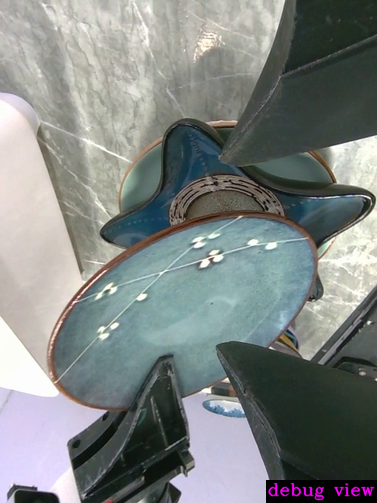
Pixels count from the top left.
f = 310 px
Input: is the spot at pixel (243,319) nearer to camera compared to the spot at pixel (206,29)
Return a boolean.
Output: False
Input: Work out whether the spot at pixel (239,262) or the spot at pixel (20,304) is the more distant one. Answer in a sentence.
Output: Comparing the spot at pixel (20,304) and the spot at pixel (239,262), the more distant object is the spot at pixel (20,304).
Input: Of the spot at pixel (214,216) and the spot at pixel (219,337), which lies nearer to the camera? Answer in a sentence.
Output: The spot at pixel (214,216) and the spot at pixel (219,337) differ in depth, and the closer of them is the spot at pixel (214,216).
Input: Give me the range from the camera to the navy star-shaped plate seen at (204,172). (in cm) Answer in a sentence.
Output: The depth of the navy star-shaped plate seen at (204,172) is 25 cm.
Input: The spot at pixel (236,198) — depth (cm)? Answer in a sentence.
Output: The spot at pixel (236,198) is at a depth of 27 cm.
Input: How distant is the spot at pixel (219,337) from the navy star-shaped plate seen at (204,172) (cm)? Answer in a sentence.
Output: A string stretched from the navy star-shaped plate seen at (204,172) to the spot at pixel (219,337) would measure 14 cm.
